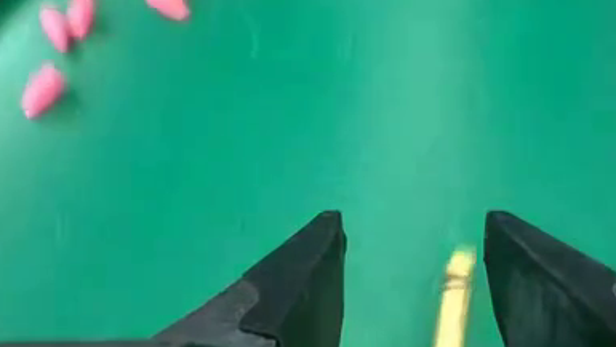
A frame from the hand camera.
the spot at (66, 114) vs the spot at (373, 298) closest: The spot at (373, 298).
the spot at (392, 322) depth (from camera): 18.7 cm.
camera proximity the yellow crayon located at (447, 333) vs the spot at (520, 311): The spot at (520, 311).
